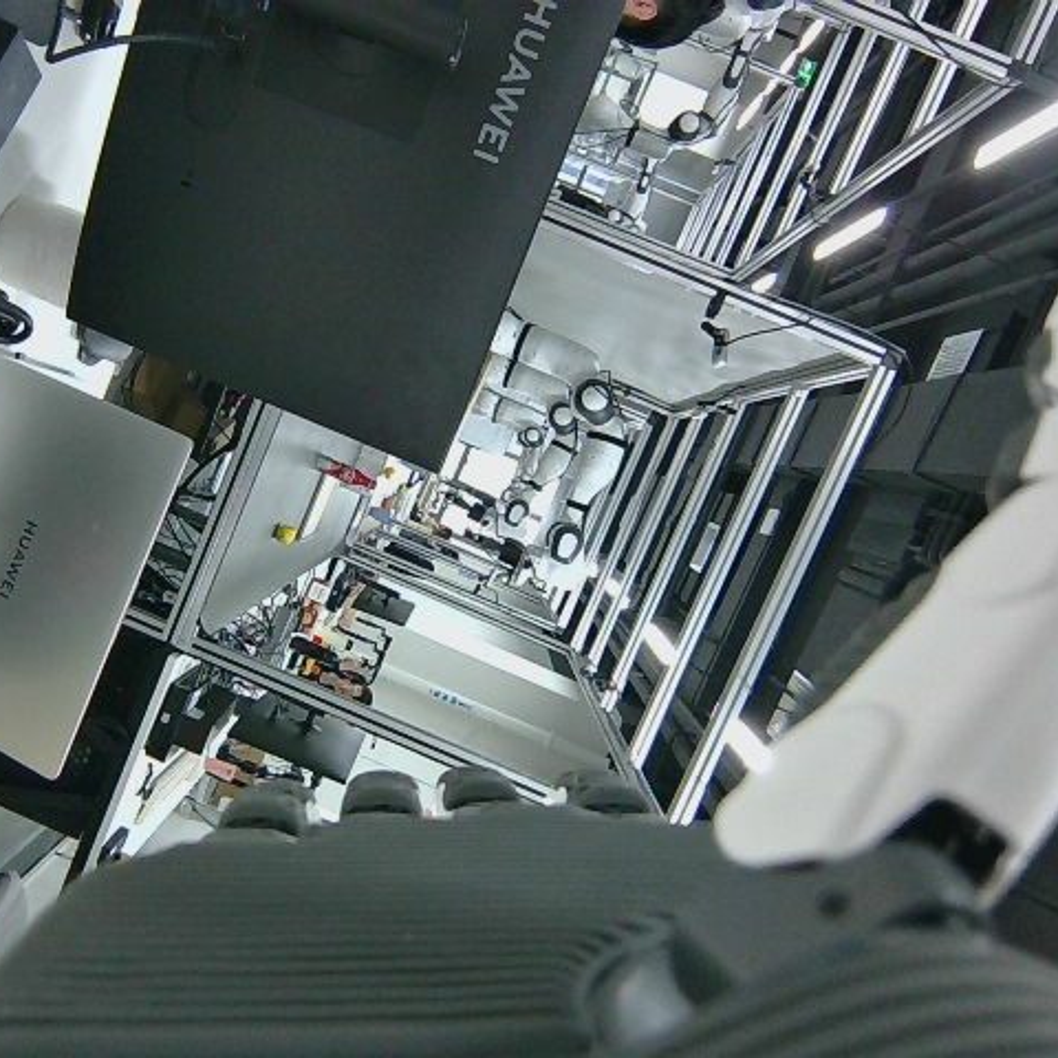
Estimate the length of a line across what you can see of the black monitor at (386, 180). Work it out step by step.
Actual size: about 30.6 cm
Edges: (123, 78), (530, 237)
Size in pixels = sqrt((530 - 123)^2 + (237 - 78)^2) = 437 px
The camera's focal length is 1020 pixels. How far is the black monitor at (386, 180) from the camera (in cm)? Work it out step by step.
Depth = focal length * actual size / size in pixels = 1020 * 30.6 / 437 = 71.4 cm
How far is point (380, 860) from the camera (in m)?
0.113
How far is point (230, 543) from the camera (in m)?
2.069
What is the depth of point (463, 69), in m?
0.660
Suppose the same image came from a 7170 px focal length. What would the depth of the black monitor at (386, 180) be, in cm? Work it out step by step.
Depth = focal length * actual size / size in pixels = 7170 * 30.6 / 437 = 502.1 cm
